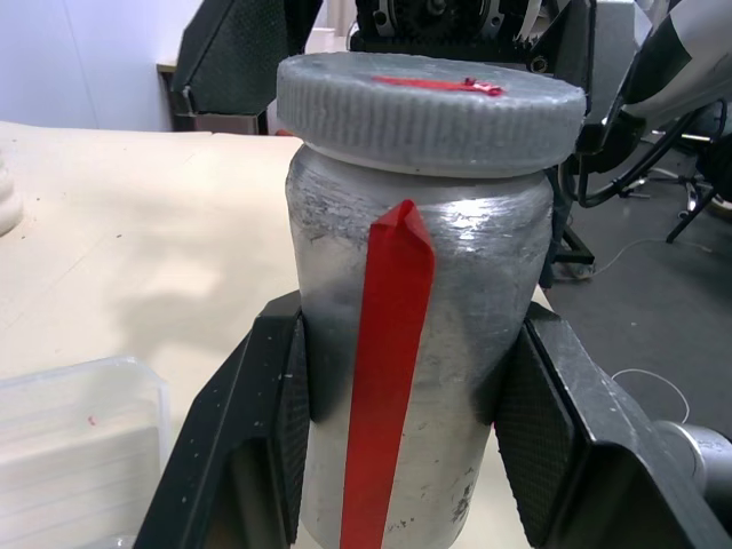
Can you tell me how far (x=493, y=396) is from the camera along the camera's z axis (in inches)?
3.20

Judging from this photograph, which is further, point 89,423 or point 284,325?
point 89,423

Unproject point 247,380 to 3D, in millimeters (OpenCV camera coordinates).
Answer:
(-17, 16, 66)

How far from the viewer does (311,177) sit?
0.223 ft

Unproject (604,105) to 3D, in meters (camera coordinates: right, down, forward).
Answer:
(0.042, -0.030, 0.079)

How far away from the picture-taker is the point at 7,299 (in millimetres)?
345

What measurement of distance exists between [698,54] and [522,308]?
0.284 m

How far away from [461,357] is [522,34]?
0.102 meters

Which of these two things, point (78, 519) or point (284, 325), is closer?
point (284, 325)

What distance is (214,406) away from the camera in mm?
64

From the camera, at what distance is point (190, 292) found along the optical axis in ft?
1.175

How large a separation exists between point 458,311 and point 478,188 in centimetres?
1.8

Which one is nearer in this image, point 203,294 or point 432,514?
point 432,514

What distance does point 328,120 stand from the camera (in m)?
0.061

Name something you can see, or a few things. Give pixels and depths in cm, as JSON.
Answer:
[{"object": "jar", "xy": [411, 379], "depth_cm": 7.1}, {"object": "lid", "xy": [429, 110], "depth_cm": 5.6}, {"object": "box", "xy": [68, 440], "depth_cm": 24.8}]

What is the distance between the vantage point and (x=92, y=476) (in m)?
0.234

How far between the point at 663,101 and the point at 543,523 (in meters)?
0.305

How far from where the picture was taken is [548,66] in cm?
11.8
